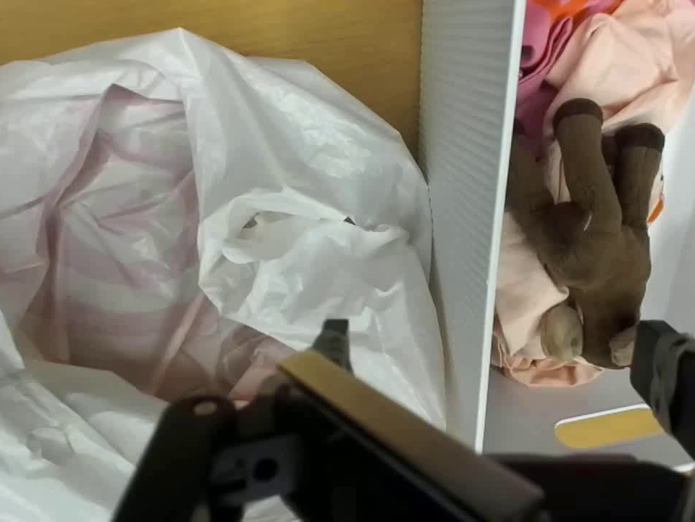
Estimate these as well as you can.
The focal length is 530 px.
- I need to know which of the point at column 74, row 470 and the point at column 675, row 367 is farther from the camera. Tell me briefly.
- Looks like the point at column 74, row 470.
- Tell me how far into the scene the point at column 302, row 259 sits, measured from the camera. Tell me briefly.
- Roughly 327 millimetres.
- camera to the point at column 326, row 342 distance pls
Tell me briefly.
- Maybe 138 millimetres.
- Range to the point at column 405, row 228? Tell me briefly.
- Close to 361 millimetres.
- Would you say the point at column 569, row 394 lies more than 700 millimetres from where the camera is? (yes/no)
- no
